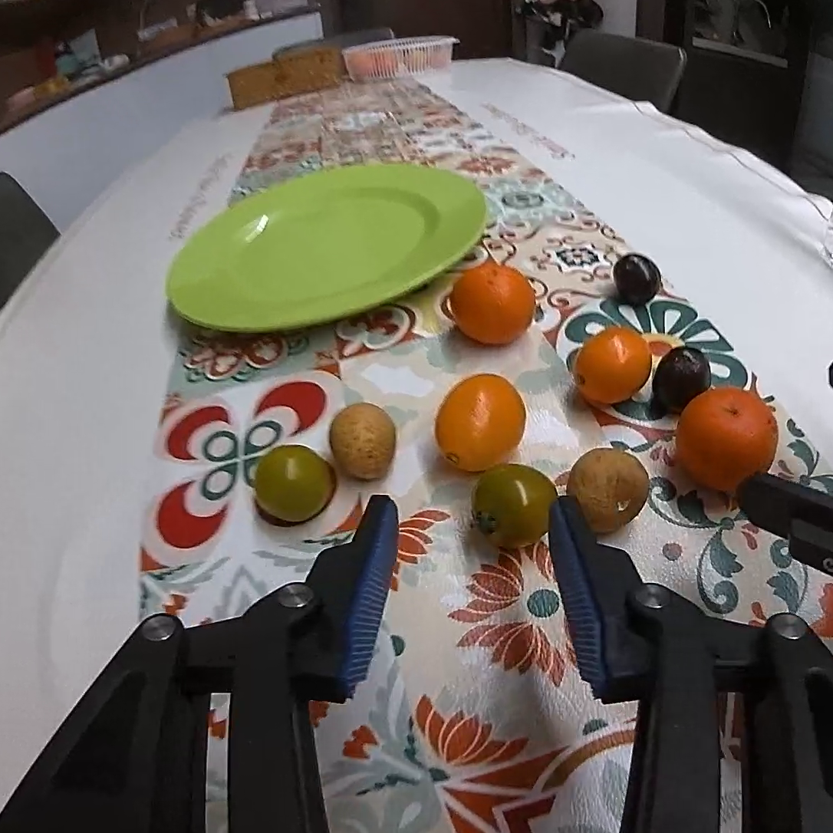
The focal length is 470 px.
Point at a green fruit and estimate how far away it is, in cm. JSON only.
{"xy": [512, 505], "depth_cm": 14.3}
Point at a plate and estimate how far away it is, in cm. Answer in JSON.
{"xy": [324, 249], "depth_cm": 29.3}
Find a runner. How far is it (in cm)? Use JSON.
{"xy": [500, 604], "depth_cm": 14.1}
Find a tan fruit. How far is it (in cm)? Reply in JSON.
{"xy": [607, 490], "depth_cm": 14.2}
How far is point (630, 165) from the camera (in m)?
0.406
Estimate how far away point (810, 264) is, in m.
0.285
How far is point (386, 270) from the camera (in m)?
0.266
